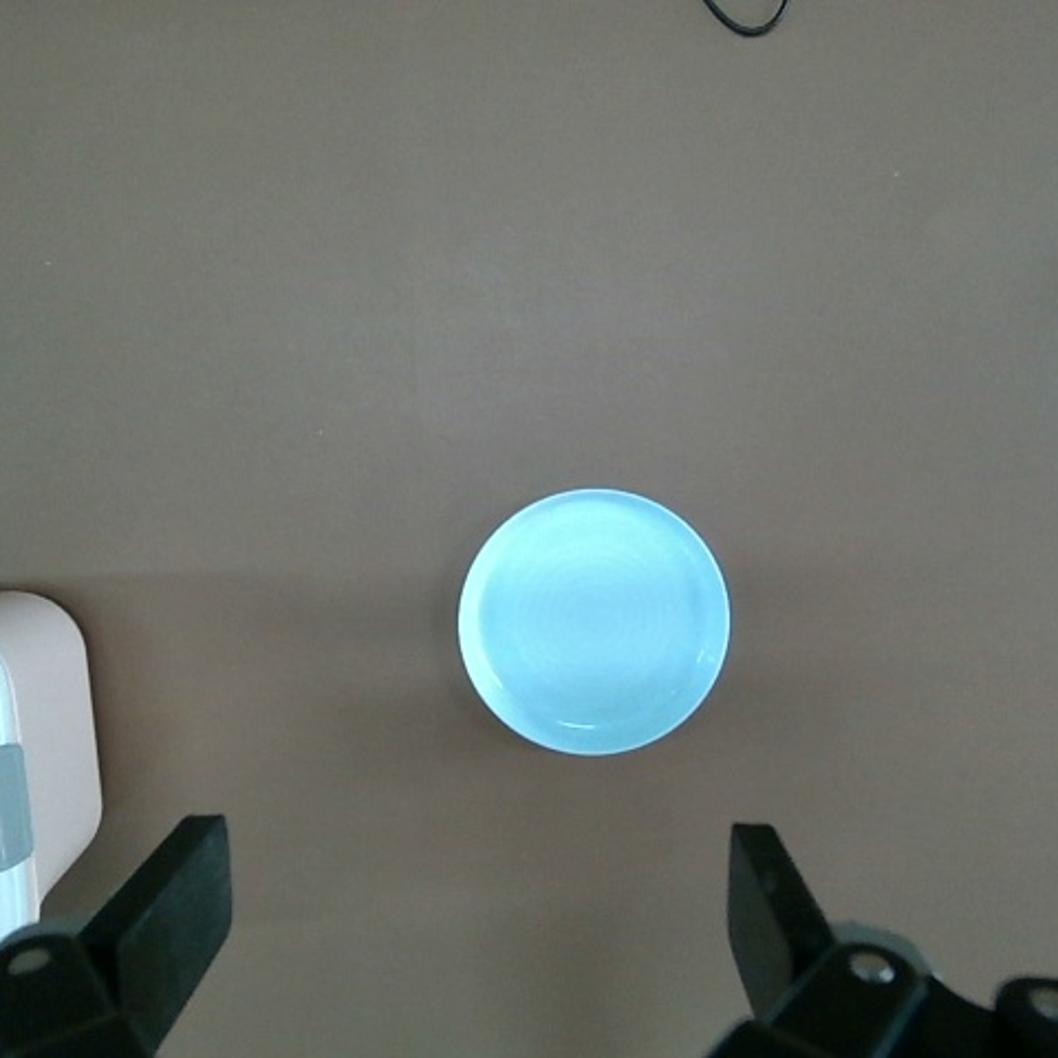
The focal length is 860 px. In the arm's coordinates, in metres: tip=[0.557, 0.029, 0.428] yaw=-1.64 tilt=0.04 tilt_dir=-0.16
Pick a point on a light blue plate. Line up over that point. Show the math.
Light blue plate: pixel (594, 600)
Where the gripper would land: (519, 571)
Error right in the image ~ 0.052 m
Error up in the image ~ -0.021 m
Image right, in the arm's axes = (cos(yaw), sin(yaw)) = (cos(-1.64), sin(-1.64)) = (-0.069, -0.998)
Image up, in the arm's axes = (-sin(yaw), cos(yaw)) = (0.998, -0.069)
Move = error right * image right + error up * image up = 0.052 * (-0.069, -0.998) + (-0.021) * (0.998, -0.069) = (-0.025, -0.050) m
Goal = tip + move = (0.557, 0.029) + (-0.025, -0.050) = (0.532, -0.021) m
Distance to move = sqrt((-0.025)**2 + (-0.050)**2) = 0.056 m
Lined up to begin with (within 0.02 m)? 0.056 >= 0.02, so no
